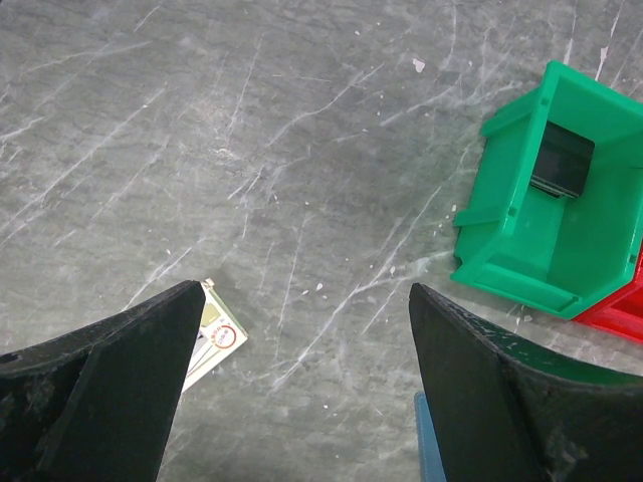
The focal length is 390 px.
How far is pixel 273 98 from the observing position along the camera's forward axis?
0.34 m

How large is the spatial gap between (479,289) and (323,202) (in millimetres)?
168

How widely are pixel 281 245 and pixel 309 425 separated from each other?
15.4cm

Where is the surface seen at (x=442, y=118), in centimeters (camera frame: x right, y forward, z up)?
(11.3, 36.4, 11.6)

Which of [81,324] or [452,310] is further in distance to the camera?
[81,324]

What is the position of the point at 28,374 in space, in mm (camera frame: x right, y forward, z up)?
(-48, 65, -22)

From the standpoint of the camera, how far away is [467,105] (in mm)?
369

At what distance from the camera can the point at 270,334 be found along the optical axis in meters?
0.33

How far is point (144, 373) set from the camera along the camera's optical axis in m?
0.10

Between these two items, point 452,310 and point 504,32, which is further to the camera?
point 504,32

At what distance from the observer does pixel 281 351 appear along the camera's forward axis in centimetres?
32.9

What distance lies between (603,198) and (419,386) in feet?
0.76

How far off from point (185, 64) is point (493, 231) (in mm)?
279

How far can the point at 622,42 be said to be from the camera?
1.332ft

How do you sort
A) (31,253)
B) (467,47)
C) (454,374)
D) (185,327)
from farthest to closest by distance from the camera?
(467,47)
(31,253)
(185,327)
(454,374)

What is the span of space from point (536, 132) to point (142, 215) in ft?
1.01

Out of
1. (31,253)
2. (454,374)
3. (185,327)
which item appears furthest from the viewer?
(31,253)

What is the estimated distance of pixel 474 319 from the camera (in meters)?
0.11

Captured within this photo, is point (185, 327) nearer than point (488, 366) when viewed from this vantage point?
No

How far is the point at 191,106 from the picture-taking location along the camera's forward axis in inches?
12.67

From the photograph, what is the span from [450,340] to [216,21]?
328 millimetres

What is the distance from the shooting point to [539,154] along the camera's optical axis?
14.05 inches

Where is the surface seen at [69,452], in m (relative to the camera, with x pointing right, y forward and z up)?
(-0.049, 0.075, -0.040)
